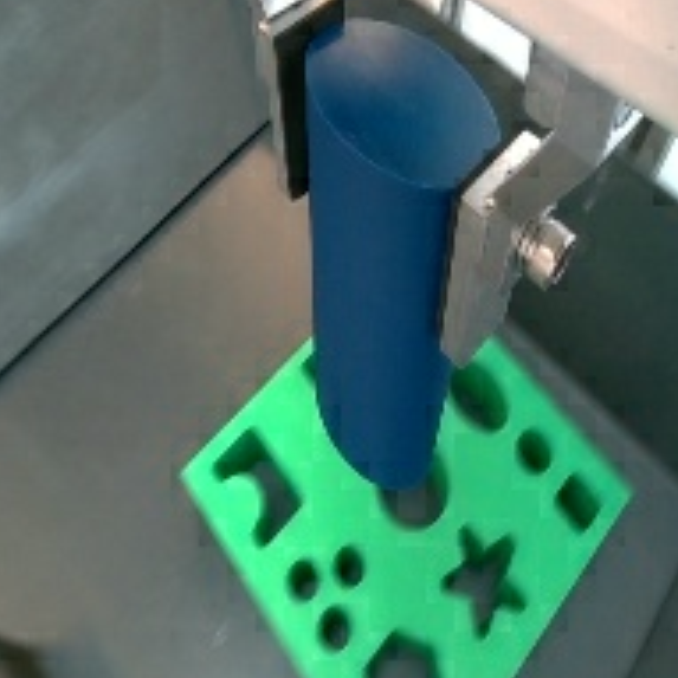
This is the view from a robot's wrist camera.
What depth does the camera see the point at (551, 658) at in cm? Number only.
39.0
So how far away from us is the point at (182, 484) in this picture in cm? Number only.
45.2
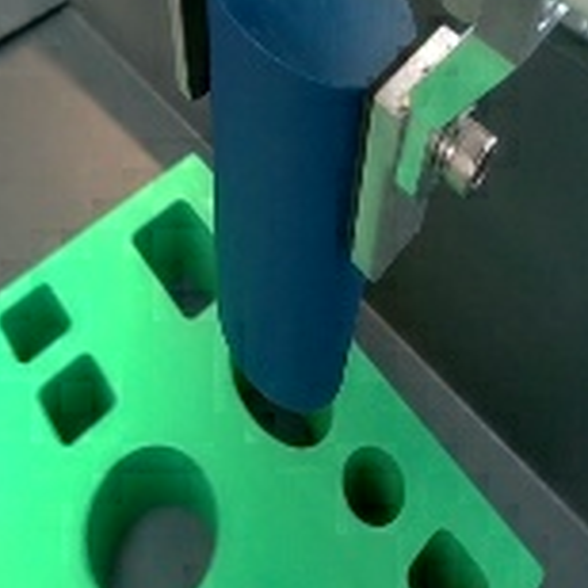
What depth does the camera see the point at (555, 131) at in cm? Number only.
26.0
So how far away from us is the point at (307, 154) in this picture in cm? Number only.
13.2
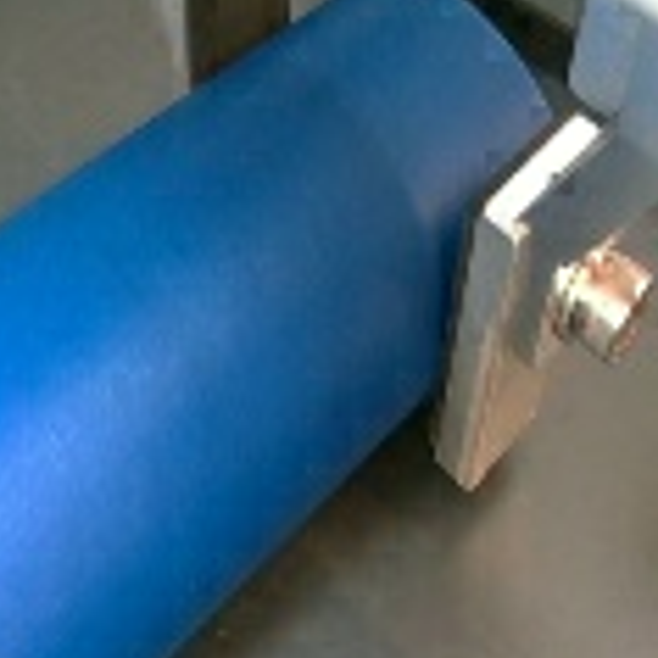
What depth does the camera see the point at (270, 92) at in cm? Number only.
13.8
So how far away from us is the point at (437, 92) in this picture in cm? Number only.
14.3
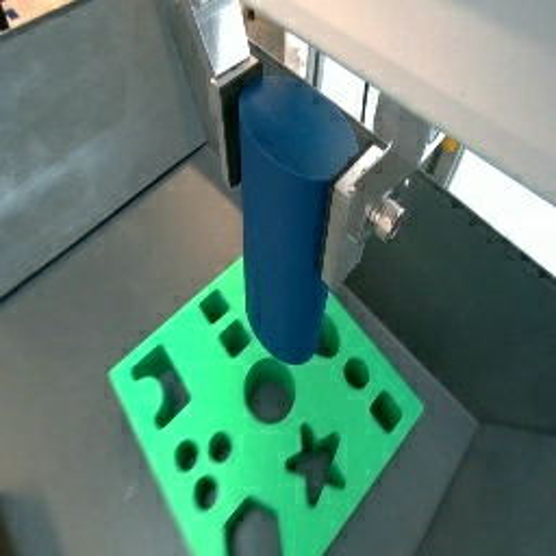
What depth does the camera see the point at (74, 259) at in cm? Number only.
46.8
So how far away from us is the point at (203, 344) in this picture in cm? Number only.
36.4
